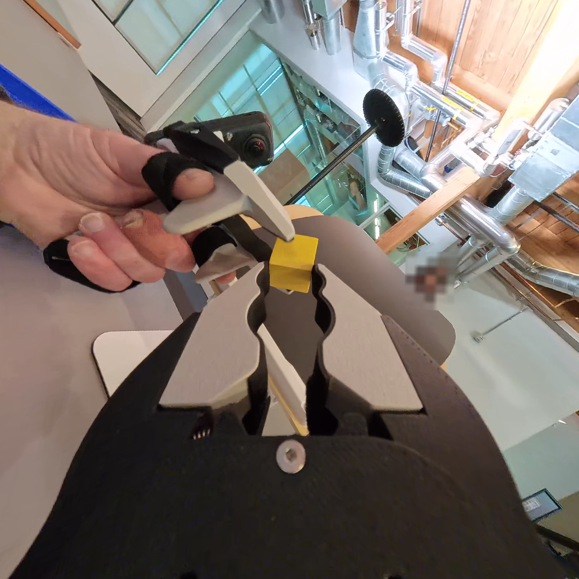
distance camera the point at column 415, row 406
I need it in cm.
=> 6.3 cm.
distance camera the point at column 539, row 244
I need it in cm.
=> 316.8 cm.
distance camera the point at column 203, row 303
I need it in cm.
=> 55.9 cm.
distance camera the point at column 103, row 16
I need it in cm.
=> 326.3 cm.
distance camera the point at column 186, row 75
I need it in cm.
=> 413.6 cm.
